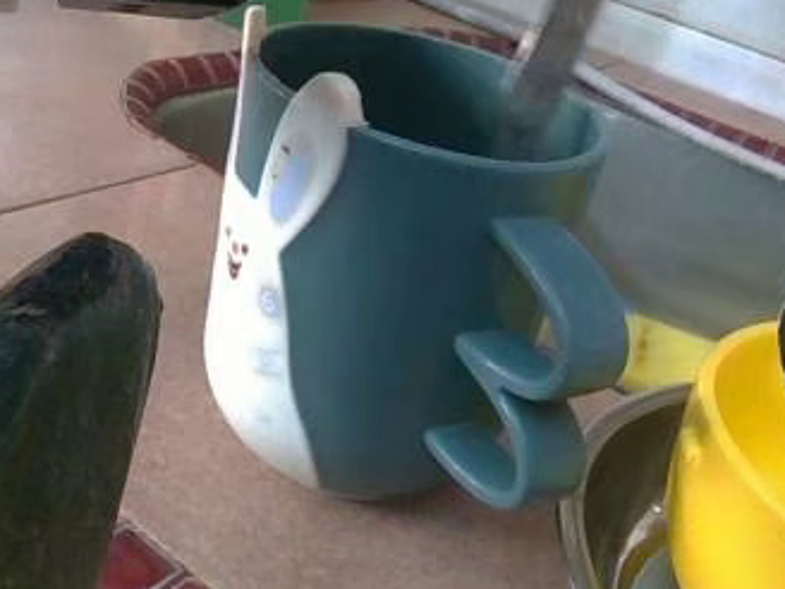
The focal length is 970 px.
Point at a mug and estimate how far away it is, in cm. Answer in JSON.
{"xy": [398, 269], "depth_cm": 18.3}
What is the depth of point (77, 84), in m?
0.42
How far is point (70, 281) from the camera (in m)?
0.08
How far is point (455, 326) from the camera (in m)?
0.19
